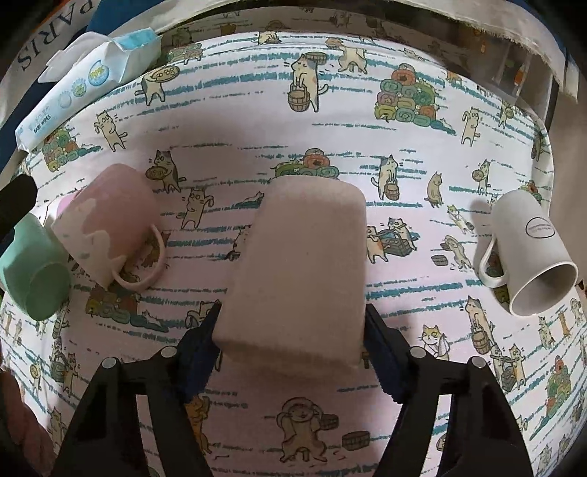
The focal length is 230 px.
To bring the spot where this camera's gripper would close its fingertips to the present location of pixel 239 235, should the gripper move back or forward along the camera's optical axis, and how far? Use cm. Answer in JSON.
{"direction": "forward", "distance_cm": 6.7}

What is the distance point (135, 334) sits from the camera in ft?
0.438

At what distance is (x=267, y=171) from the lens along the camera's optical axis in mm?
215

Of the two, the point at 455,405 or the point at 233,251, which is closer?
the point at 455,405

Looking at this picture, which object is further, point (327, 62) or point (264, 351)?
point (327, 62)

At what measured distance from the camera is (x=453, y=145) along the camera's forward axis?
7.56 inches

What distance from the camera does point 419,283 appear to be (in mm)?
158

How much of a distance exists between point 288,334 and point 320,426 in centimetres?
7.0

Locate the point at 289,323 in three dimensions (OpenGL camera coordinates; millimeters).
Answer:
(-2, -32, -91)

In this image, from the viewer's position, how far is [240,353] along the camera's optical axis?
0.299ft

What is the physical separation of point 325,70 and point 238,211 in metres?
0.155

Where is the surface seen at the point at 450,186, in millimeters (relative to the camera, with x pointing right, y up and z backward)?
(195, 76, -223)

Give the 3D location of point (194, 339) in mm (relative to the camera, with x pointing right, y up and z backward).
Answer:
(-40, -38, -81)

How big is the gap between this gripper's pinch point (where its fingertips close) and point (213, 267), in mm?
82

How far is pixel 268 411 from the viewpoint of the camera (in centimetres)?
10.6

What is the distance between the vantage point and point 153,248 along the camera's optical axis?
0.188 meters

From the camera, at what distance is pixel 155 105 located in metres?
0.142

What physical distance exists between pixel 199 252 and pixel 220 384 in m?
0.112

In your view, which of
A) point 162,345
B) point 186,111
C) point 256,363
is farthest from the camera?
point 186,111

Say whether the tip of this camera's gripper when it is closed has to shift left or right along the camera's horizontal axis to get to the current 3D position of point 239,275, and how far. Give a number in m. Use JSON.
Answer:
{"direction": "left", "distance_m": 0.027}

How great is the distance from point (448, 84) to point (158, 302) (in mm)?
335

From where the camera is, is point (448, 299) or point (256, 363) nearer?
point (256, 363)

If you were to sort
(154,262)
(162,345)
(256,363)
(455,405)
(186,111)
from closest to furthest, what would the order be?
(455,405) < (256,363) < (162,345) < (186,111) < (154,262)

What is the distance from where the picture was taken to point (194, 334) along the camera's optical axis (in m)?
0.084

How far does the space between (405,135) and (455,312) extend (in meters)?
0.173

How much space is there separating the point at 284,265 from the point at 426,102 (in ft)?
0.687

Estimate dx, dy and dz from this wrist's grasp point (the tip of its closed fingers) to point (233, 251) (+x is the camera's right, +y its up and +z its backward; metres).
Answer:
(-0.051, 0.033, -0.055)
